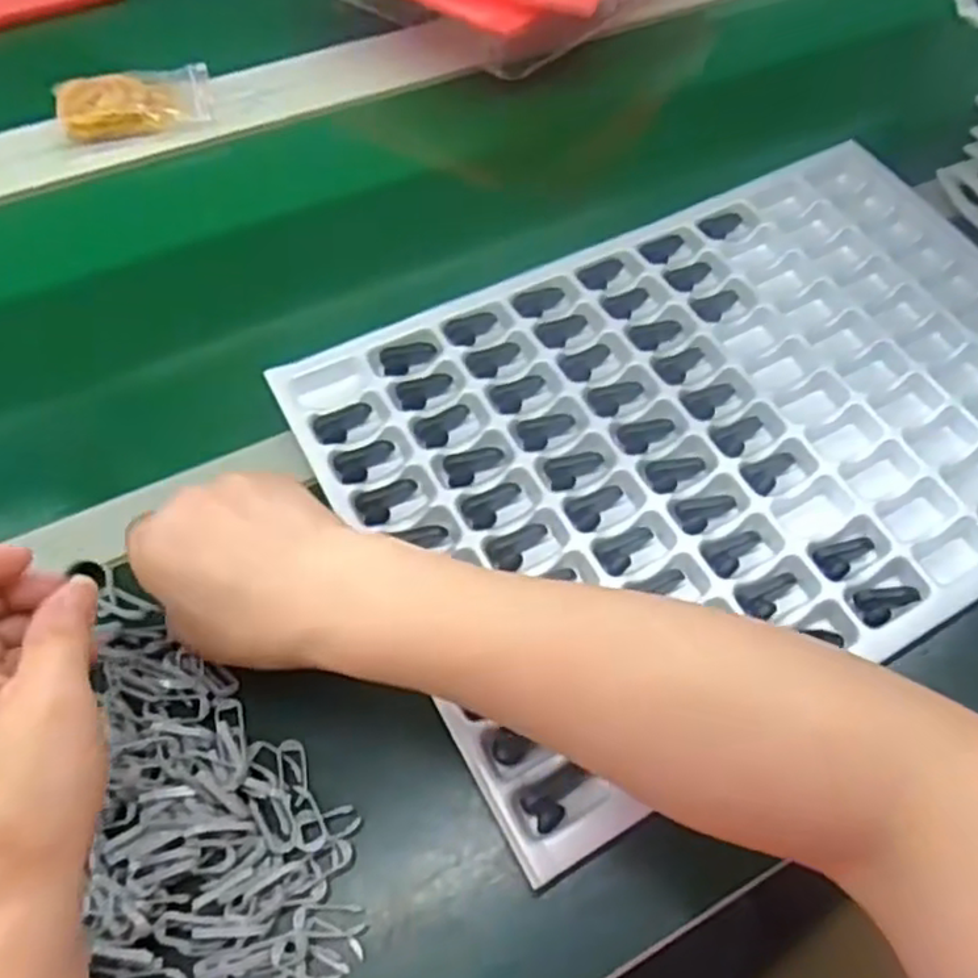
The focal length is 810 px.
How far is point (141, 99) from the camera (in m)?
0.643
